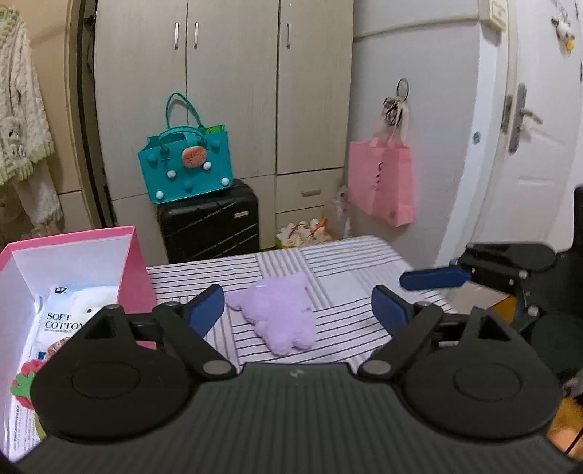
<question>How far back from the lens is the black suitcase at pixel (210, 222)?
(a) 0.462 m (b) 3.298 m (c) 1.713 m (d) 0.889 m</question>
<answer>(d)</answer>
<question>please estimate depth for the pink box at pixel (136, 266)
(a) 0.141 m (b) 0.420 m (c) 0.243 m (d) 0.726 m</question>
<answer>(c)</answer>
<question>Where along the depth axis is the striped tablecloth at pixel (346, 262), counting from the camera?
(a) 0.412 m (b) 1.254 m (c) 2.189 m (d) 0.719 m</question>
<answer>(a)</answer>
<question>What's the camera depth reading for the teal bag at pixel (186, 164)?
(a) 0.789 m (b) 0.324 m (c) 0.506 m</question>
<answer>(a)</answer>
